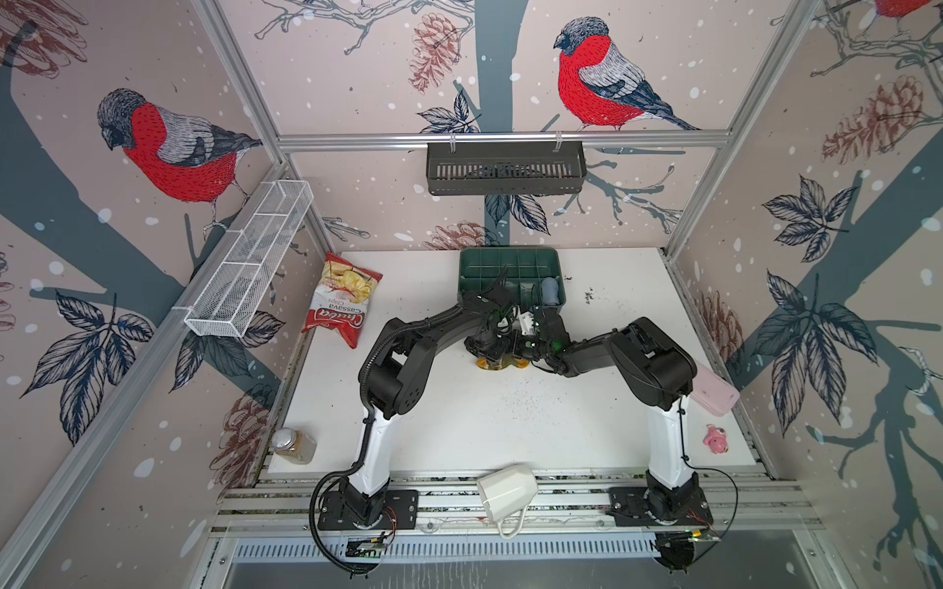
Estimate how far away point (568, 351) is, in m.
0.762
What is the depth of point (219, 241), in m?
0.753
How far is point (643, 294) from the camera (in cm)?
111.2
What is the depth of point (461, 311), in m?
0.668
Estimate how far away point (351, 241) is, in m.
1.232
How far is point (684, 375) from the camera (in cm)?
56.3
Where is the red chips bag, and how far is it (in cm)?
(345, 288), 105.2 cm
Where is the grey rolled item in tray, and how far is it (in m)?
(549, 287), 1.040 m
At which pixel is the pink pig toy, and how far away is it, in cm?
(715, 438), 81.9 cm
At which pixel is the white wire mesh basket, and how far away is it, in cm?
(224, 305), 70.6 cm
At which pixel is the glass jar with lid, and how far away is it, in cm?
(298, 447), 76.2 cm
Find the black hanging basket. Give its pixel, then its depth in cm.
(452, 171), 94.7 cm
